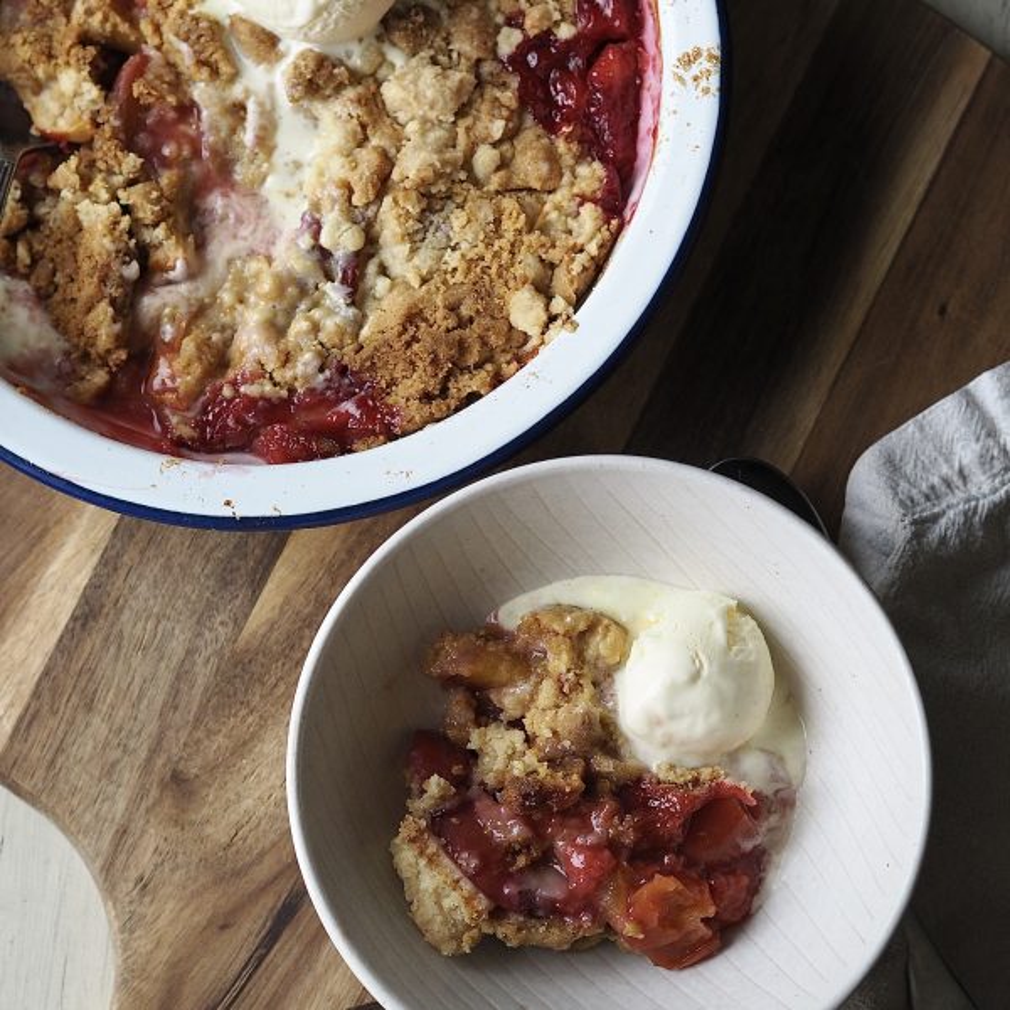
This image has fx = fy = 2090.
Planning a pinch grasp on the scoop of vanilla ice cream near (694, 680): how wide is it, in cm?
Approximately 4.7cm.

Determine whether the fruit crumble near (573, 805) is wider than 20cm. Write 1 for yes and 0 for no.
0

